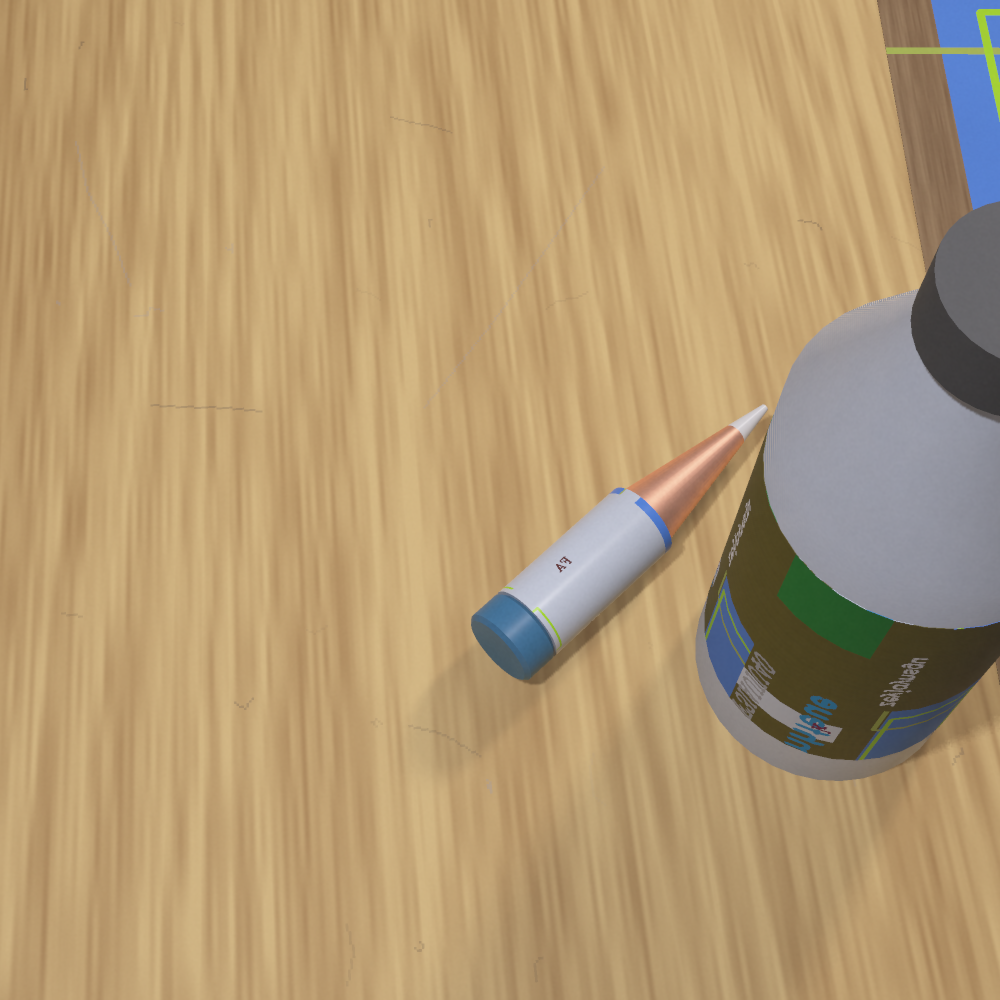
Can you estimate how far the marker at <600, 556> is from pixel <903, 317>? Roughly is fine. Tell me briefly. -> Estimated: 11 centimeters.
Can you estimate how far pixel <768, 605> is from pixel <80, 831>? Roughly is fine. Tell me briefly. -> Estimated: 15 centimeters.
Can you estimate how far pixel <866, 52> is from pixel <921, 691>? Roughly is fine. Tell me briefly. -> Estimated: 22 centimeters.
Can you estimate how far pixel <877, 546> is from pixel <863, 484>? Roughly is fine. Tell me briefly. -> Estimated: 1 centimeter.
